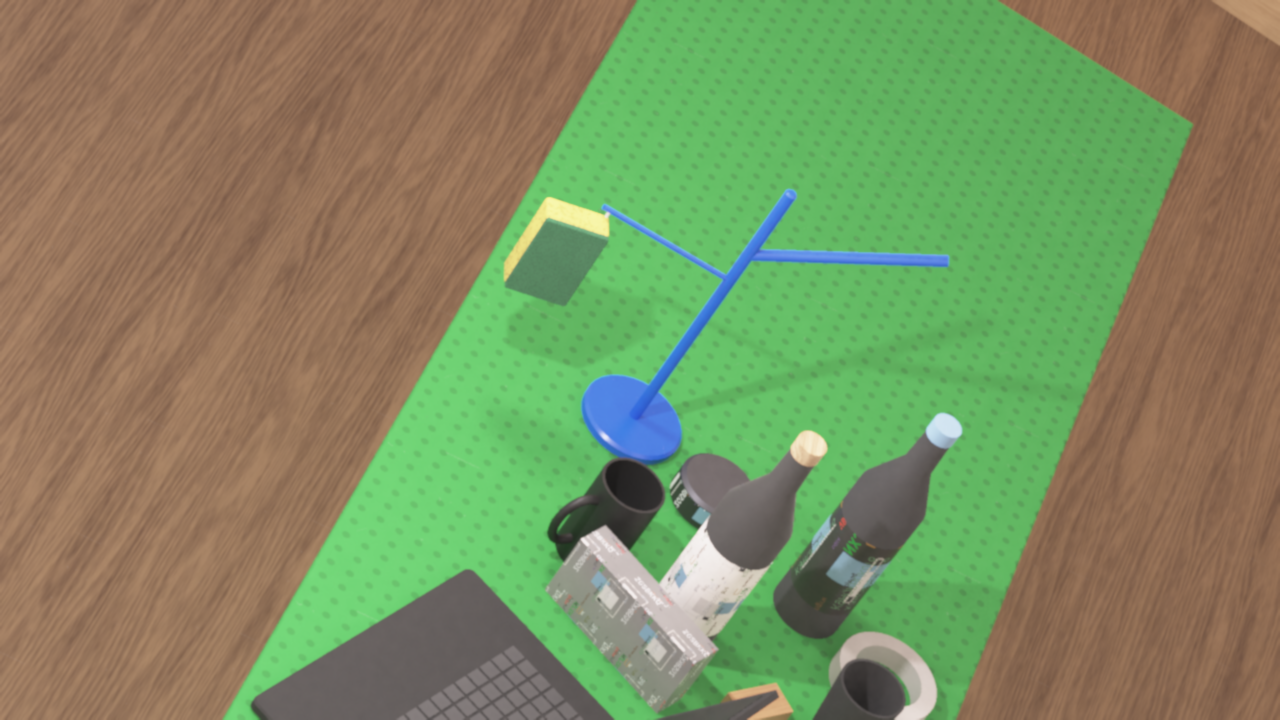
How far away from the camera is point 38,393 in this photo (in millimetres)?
6076

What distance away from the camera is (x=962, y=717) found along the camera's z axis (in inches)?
253.90

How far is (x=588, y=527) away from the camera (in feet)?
16.146

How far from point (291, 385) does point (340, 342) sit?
4.72 inches

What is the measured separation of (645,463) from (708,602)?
0.861 feet

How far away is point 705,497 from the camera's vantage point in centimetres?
506.0

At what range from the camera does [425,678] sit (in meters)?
4.753

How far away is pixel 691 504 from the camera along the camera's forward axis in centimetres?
506.0

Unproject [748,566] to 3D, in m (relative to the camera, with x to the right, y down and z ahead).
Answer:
(0.105, 0.200, 4.843)

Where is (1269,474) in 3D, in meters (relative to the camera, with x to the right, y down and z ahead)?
(0.889, 0.162, 7.062)

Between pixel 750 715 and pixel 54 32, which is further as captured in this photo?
pixel 54 32

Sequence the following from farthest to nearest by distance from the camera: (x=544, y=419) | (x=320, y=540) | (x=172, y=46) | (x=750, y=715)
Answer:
(x=172, y=46) > (x=320, y=540) > (x=544, y=419) > (x=750, y=715)

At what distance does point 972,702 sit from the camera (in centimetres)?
647.6

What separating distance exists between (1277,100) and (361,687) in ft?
10.774

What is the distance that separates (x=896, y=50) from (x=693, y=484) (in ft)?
2.864

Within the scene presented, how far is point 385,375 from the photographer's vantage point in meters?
6.373

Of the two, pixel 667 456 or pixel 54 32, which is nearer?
pixel 667 456
